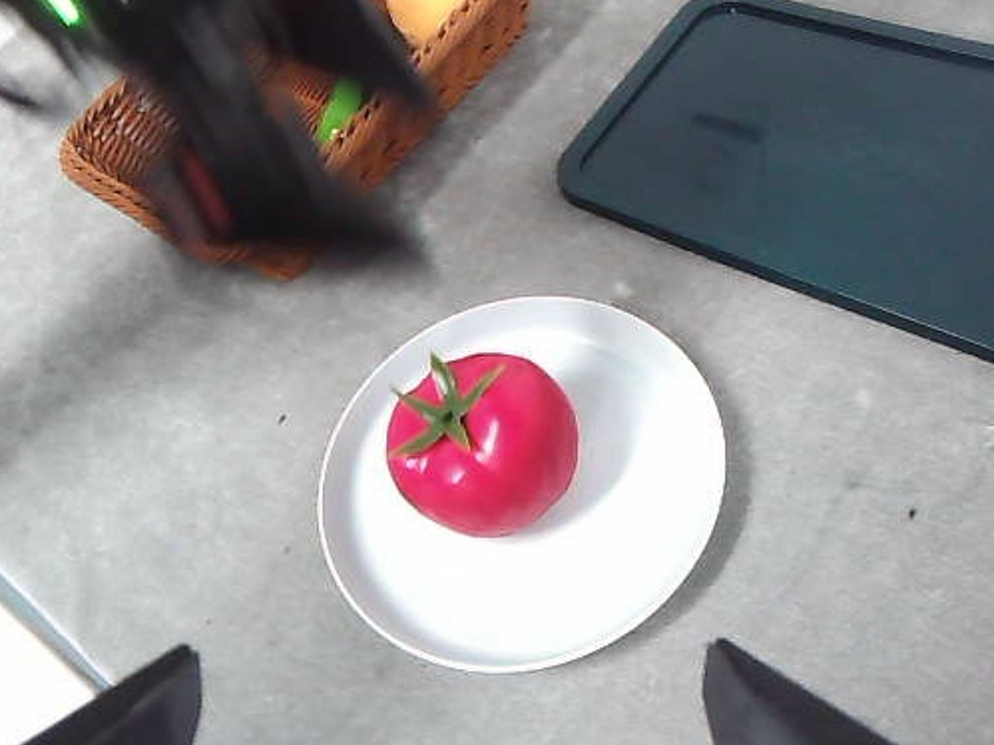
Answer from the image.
The tomato: nearer than 50 centimetres to the end effector's fingertips? Write 1 for yes and 0 for no. 1
The dark tray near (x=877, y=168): nearer than 23 centimetres to the end effector's fingertips? Write 1 for yes and 0 for no. 0
The white plate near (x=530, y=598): nearer than 10 centimetres to the end effector's fingertips? Write 1 for yes and 0 for no. 0
